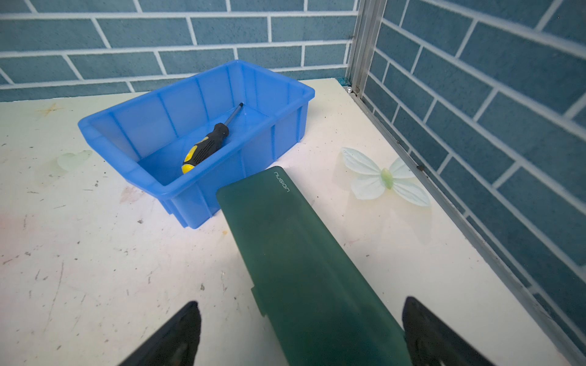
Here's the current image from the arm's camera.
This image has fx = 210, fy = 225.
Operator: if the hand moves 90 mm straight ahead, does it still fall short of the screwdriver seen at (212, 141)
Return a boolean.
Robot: true
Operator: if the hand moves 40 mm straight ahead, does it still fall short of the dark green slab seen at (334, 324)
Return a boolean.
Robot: false
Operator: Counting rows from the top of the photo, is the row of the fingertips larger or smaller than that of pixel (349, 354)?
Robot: smaller
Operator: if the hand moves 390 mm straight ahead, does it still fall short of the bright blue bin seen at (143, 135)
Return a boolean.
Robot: false
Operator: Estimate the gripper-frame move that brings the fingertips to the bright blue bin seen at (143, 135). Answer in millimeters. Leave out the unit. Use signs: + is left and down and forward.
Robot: +175, -32, +172
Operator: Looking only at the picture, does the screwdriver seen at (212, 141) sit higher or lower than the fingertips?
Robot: higher
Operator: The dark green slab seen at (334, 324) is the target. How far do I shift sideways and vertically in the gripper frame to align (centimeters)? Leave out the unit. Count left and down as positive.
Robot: -2.6, +5.0
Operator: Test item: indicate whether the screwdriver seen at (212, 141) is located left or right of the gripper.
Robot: left
